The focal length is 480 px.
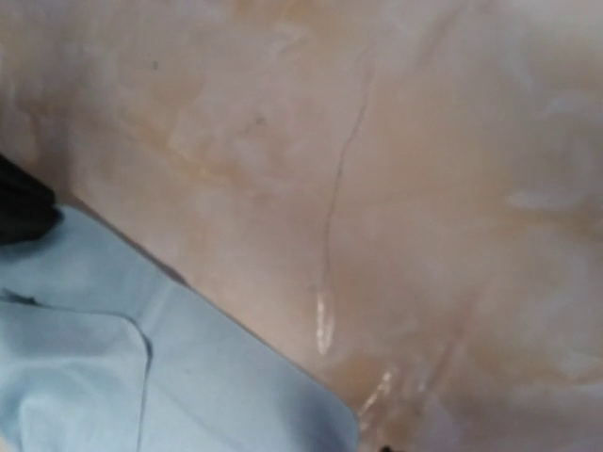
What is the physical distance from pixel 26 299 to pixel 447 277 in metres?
0.128

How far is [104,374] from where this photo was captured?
0.439ft

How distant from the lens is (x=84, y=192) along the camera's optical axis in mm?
140

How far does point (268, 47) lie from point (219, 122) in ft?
0.084

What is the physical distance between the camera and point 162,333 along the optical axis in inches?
5.15

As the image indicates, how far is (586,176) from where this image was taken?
11.1 cm

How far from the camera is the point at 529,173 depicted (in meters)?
0.114

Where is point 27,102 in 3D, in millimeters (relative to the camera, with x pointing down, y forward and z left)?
(-42, 148, 92)

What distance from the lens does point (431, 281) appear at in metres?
0.117

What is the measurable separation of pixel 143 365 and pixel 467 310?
9.0 centimetres

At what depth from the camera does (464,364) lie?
0.372 ft

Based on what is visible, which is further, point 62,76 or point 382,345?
point 62,76

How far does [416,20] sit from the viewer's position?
0.123 meters

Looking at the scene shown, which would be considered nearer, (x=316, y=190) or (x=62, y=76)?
(x=316, y=190)

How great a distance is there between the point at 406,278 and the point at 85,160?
0.101 meters

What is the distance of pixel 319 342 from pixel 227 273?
3.1 cm

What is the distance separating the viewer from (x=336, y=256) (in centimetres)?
12.2

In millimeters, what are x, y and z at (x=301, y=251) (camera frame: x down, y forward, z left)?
(7, 124, -1)

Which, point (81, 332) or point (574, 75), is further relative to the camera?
point (81, 332)

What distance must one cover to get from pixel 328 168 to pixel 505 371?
6.9 cm

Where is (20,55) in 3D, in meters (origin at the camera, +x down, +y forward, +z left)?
(-0.061, 0.151, 0.098)
